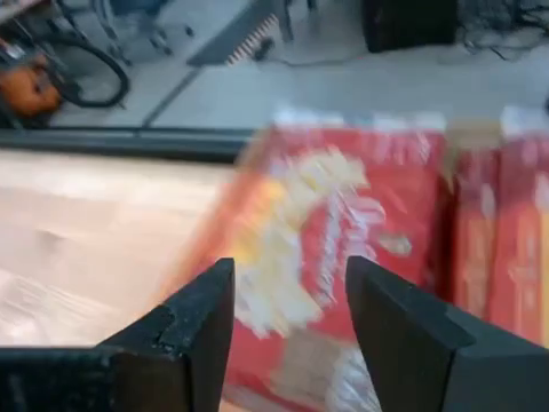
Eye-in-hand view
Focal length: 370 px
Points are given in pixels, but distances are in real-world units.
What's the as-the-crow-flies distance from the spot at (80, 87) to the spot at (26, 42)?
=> About 1.5 feet, straight-line.
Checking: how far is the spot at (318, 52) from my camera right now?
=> Maybe 7.4 feet.
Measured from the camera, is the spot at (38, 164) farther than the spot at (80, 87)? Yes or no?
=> no
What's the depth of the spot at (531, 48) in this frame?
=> It's 6.0 feet away.
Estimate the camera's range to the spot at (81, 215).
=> That's 1.1 feet.
